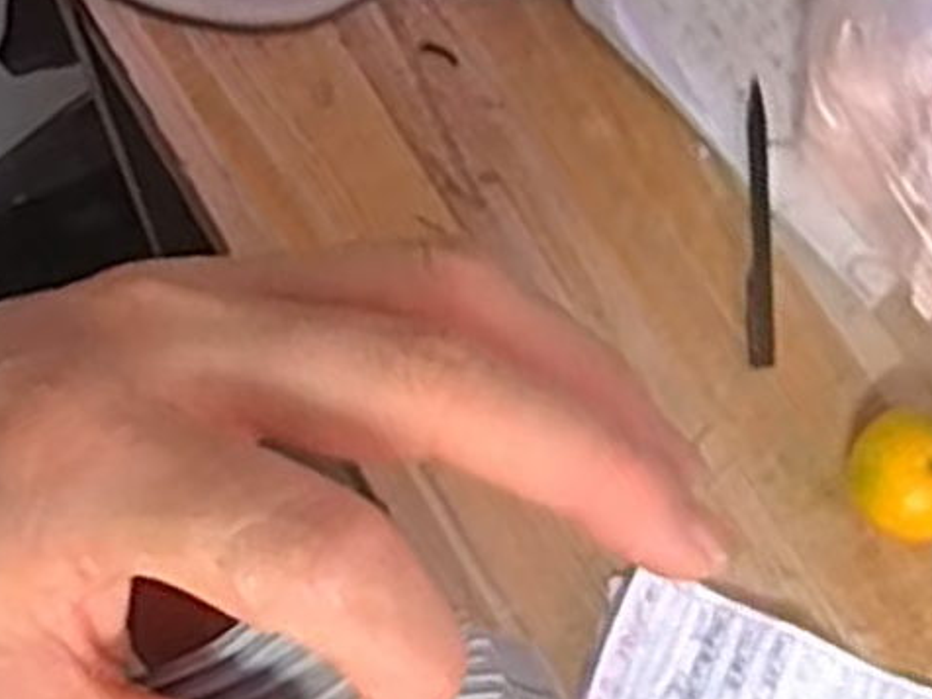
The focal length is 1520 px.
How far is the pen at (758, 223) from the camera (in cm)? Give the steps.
Edges: (752, 77), (762, 370)
Real size across the line of sight ≈ 13.9 cm
Size in the image = √((762 - 752)² + (370 - 77)²) = 293 px
Distance from the camera = focal length · real size / size in the image = 1520 · 13.9 / 293 = 72.1 cm
